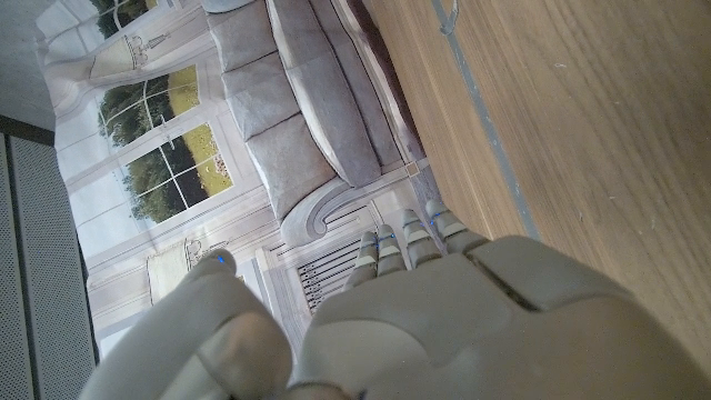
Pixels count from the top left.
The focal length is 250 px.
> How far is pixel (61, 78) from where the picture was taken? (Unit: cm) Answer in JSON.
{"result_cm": 67.7}
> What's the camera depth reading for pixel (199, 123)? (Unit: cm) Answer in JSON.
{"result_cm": 59.1}
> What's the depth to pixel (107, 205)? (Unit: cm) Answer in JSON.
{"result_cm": 60.8}
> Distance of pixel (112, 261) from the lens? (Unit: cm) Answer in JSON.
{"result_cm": 60.8}
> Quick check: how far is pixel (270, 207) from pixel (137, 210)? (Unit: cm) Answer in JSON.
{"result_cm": 33.6}
